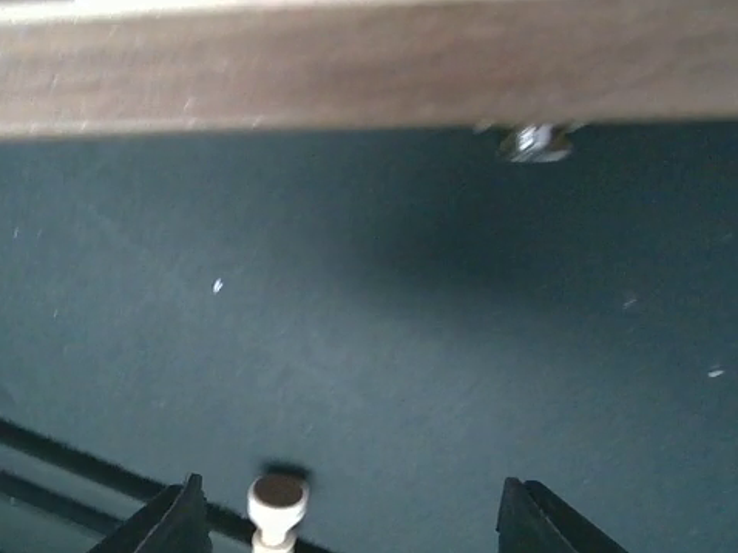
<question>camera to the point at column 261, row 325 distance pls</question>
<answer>About 16.2 cm</answer>
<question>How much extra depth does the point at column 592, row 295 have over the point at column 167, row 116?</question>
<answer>About 2.7 cm</answer>
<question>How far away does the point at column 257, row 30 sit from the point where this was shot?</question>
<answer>About 12.3 cm</answer>
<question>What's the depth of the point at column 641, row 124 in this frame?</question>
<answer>About 14.5 cm</answer>
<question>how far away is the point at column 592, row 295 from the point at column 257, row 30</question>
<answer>About 10.1 cm</answer>
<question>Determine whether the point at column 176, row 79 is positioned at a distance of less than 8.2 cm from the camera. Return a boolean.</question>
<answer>False</answer>
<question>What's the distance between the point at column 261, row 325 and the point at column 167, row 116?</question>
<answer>About 6.0 cm</answer>
